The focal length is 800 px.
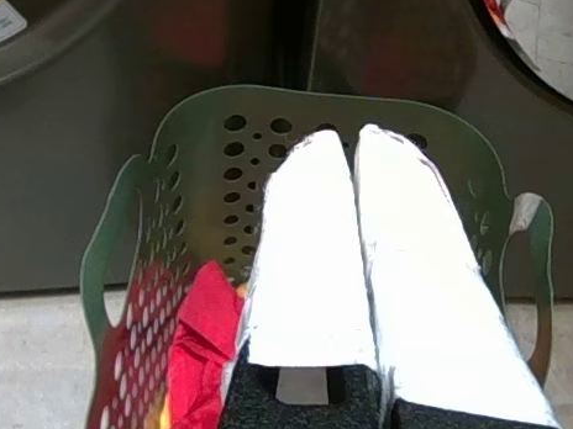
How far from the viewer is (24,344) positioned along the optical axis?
33.90 inches

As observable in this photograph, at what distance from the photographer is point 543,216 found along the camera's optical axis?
553 mm

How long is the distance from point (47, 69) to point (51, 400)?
1.178ft

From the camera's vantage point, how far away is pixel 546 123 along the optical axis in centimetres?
71.3

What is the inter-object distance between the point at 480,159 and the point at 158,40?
286 millimetres

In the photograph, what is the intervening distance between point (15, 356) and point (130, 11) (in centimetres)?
41.9

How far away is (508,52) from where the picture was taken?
25.20 inches

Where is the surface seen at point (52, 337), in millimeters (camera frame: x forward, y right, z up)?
(871, -255, -133)

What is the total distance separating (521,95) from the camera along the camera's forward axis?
685 mm

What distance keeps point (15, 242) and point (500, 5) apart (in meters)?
0.53

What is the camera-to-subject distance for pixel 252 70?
704 millimetres

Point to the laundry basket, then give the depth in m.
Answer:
(133, 208), 0.612 m

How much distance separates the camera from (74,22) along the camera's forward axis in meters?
0.63

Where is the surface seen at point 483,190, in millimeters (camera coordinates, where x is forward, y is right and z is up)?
(673, 166, 21)

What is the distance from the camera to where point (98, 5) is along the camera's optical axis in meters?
0.62
